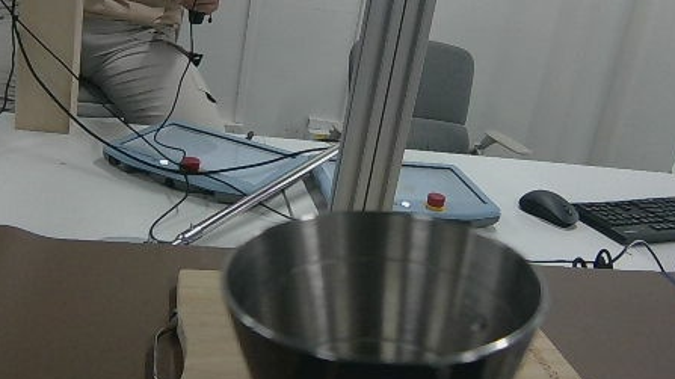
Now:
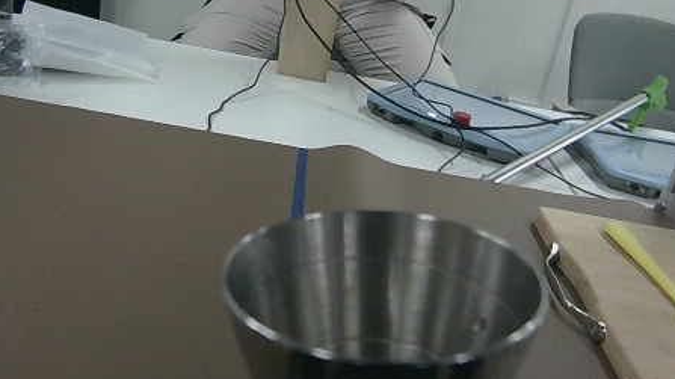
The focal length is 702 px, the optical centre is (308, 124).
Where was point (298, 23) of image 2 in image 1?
[29, 76]
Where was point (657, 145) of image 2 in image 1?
hidden
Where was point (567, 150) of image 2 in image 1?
[303, 182]
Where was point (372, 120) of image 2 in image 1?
[106, 171]
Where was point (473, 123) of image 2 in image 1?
[203, 167]
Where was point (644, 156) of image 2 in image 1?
hidden
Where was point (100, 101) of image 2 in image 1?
out of view
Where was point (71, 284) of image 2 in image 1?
out of view
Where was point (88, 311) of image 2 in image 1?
out of view
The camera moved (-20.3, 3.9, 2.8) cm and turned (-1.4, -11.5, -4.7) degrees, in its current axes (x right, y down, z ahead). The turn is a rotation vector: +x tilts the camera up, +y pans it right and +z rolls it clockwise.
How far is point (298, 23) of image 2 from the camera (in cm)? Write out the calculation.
Match in image 1: (29, 76)
Lens distortion: small
Corrected for the turn = (29, 76) rotated by (1.4, 11.5, 4.7) degrees = (187, 46)
Shift in x = 187 − 298 = -111 px
Pixels from centre = 187 − 308 = -121 px
Depth = (focal length × move right − pixels from centre × move ahead) / shift = (702 × (-20.3) − (-121) × 2.8) / (-111) = (-14250.6 − (-338.8)) / (-111) = -13911.8 / (-111) = 125.3 cm
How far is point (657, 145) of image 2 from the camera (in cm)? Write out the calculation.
Match in image 1: hidden, so can't triangulate
Depth by eye ≈ 119.9 cm
